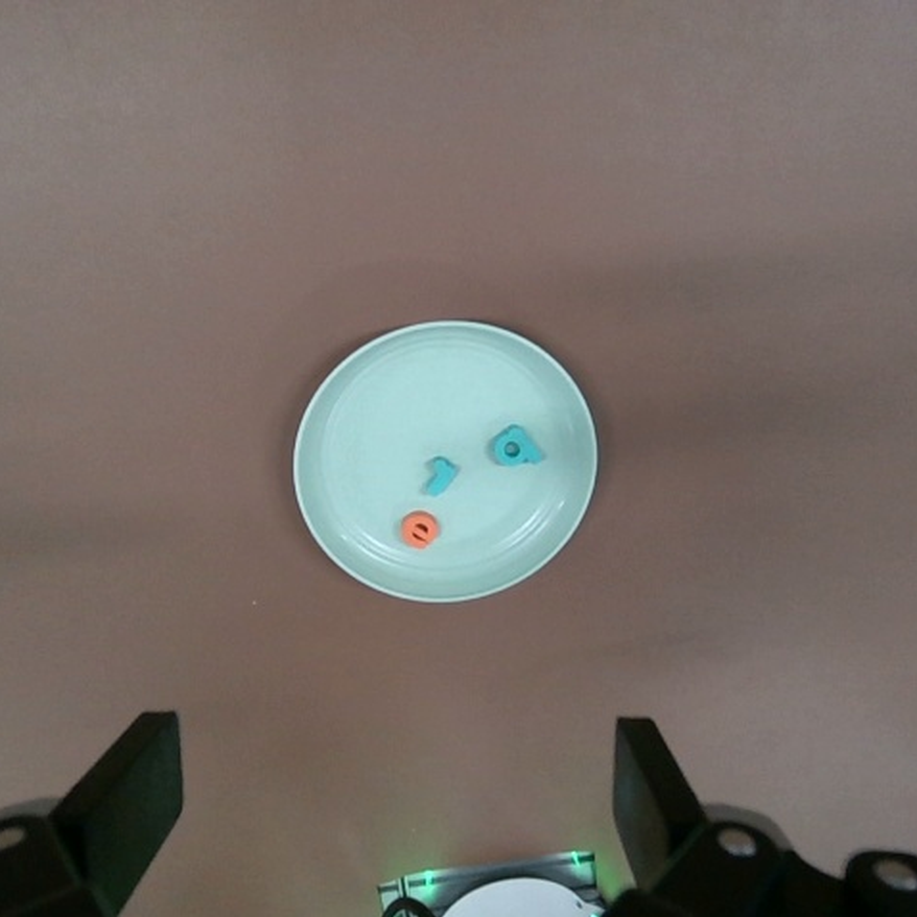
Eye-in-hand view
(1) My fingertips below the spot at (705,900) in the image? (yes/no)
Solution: No.
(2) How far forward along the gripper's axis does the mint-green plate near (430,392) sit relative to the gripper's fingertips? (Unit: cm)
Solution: The mint-green plate near (430,392) is 33.2 cm ahead.
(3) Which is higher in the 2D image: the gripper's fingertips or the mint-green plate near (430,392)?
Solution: The mint-green plate near (430,392) is higher in the 2D image.
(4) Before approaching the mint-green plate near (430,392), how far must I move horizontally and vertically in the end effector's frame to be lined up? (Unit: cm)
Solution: It's 0.1 cm to the left and 6.8 cm up in the gripper's frame.
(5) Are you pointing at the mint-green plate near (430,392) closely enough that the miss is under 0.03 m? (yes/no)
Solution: no
